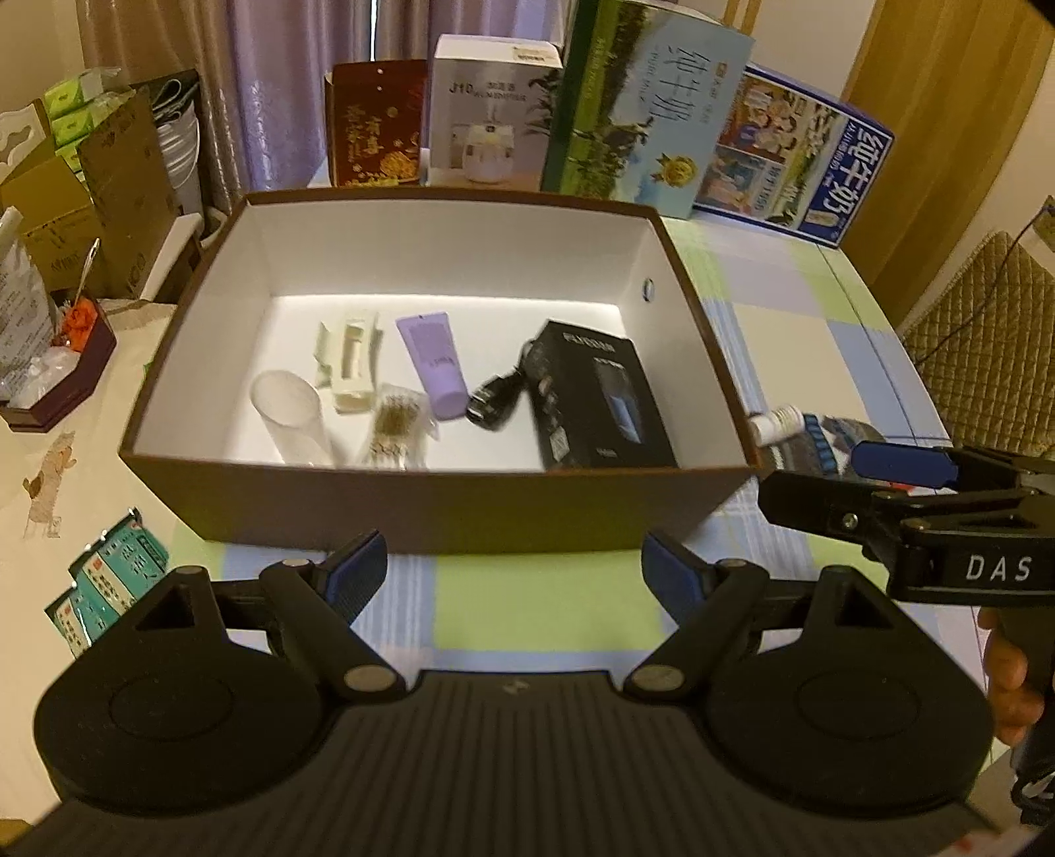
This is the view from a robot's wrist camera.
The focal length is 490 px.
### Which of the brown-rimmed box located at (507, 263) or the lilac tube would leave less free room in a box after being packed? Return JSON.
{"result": "the brown-rimmed box"}

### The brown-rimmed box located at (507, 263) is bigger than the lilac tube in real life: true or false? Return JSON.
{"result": "true"}

